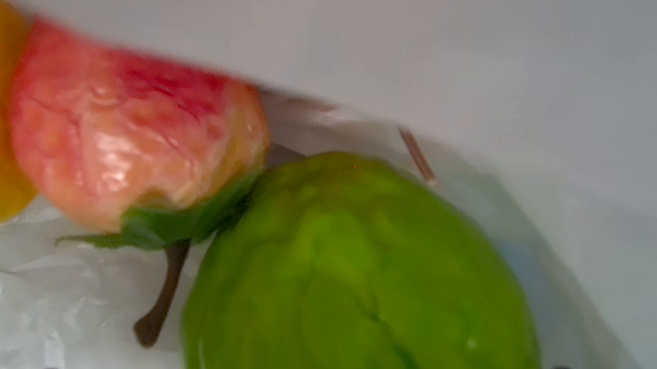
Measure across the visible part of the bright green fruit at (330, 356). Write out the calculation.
True size ≈ 7.1 cm
Opposite edges: (183, 356), (541, 356)
Size in the image = 541 - 183 = 358 px
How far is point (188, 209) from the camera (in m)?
0.094
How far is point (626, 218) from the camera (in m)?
0.149
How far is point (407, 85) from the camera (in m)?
0.148
